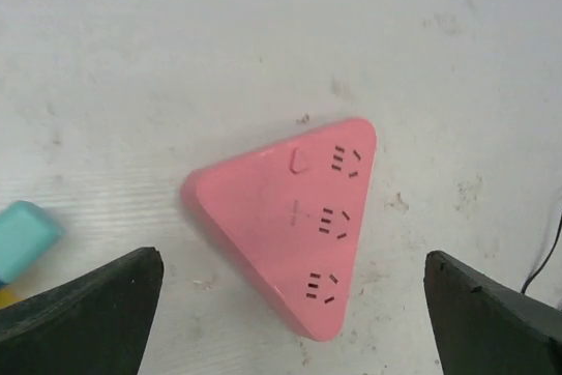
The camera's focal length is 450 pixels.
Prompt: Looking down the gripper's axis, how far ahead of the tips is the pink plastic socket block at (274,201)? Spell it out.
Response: four inches

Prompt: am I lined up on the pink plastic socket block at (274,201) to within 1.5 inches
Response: no

